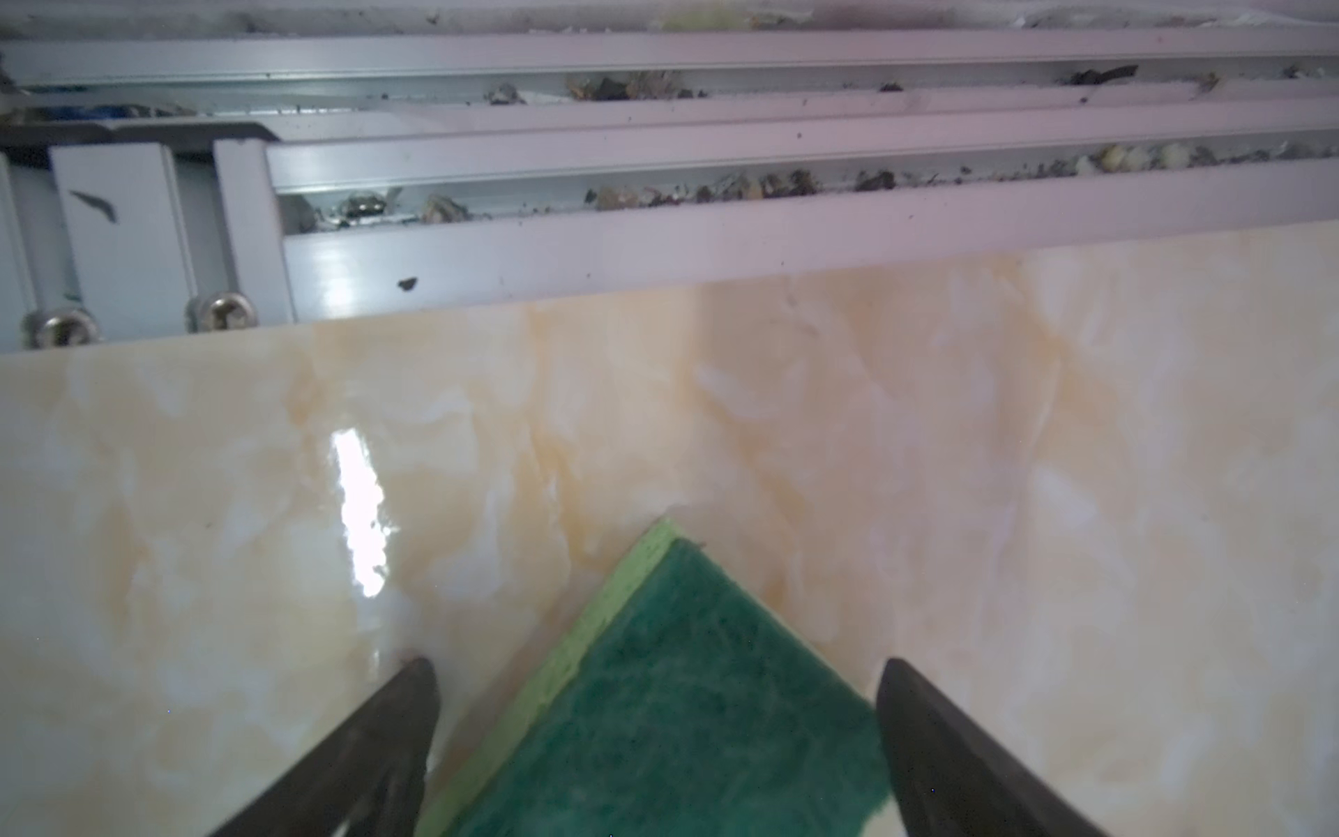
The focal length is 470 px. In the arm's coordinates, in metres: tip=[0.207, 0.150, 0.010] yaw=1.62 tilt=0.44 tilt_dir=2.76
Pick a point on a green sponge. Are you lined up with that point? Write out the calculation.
Green sponge: at (674, 718)
Where the gripper would land: (648, 689)
Gap right in the image ≈ 0.003 m
Gap up in the image ≈ 0.002 m
Image right, in the arm's axes = (cos(yaw), sin(yaw)) = (cos(1.62), sin(1.62)) = (-0.049, 0.999)
Image up, in the arm's axes = (-sin(yaw), cos(yaw)) = (-0.999, -0.049)
Move = gap right * image right + gap up * image up = 0.003 * (-0.049, 0.999) + 0.002 * (-0.999, -0.049) = (-0.002, 0.003) m
New position = tip + move = (0.207, 0.150) + (-0.002, 0.003) = (0.205, 0.153) m
Length of the move = sqrt((-0.002)^2 + 0.003^2) = 0.004 m
Lined up (within 0.02 m)? 0.004 < 0.02, so yes
